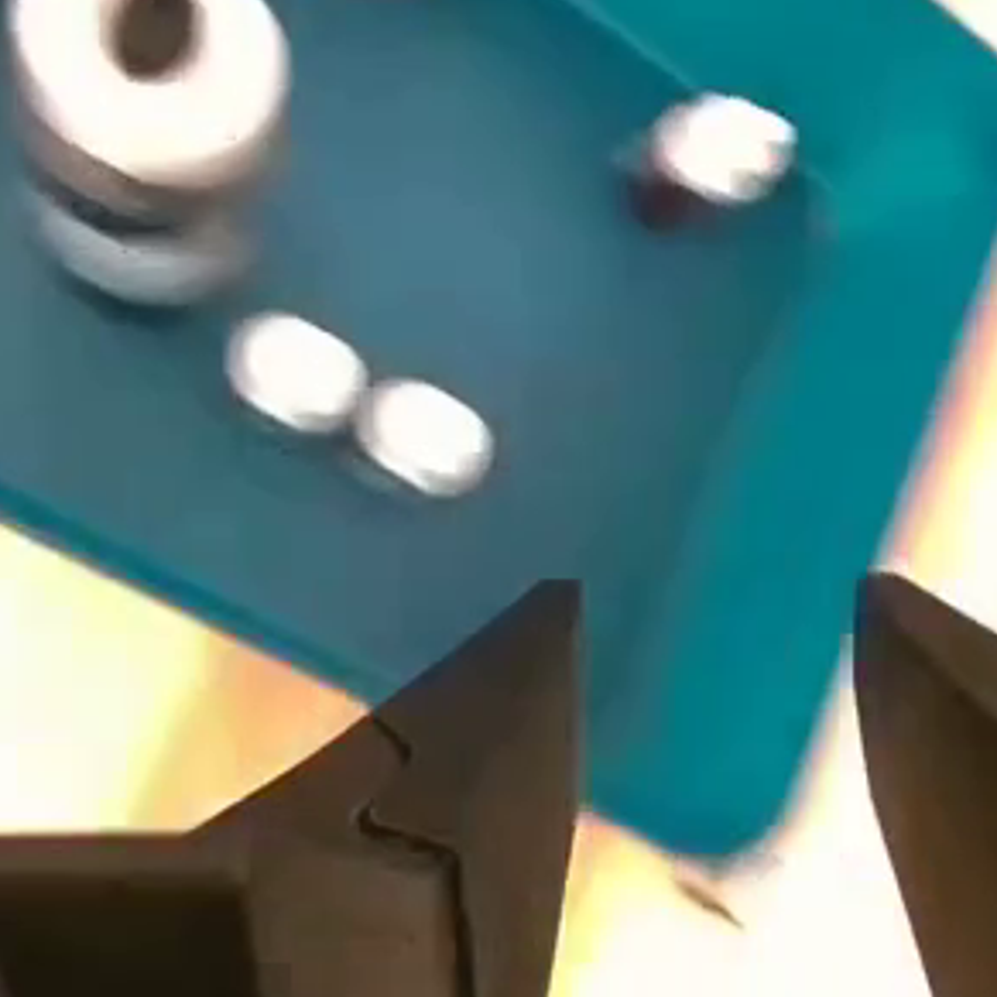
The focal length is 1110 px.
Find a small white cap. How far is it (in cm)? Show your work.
Location: (296, 371)
Endpoints: (271, 415), (316, 326)
Apparent span = √((316 − 271)² + (415 − 326)²) = 100 px
Real span ≈ 2.0 cm
Depth = focal length × real span / apparent span = 1110 × 2.0 / 100 = 22.2 cm
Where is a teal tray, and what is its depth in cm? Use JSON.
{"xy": [700, 371], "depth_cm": 28.4}
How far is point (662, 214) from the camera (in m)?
0.275
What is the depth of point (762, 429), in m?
0.287
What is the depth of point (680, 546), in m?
0.274
